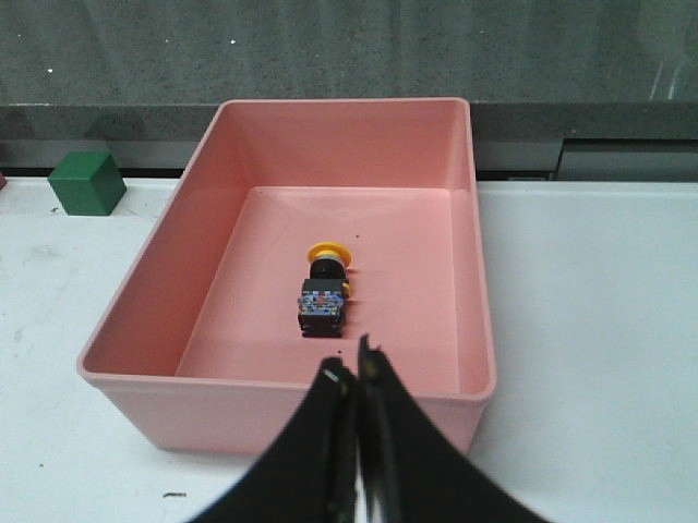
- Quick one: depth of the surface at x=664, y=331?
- It's roughly 431 mm from the lens.
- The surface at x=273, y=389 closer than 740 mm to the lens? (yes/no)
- yes
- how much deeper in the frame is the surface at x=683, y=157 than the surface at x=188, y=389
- Roughly 236 mm farther from the camera.
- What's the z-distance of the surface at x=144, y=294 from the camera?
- Close to 387 mm.
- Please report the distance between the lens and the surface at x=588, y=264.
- I'd say 487 mm.
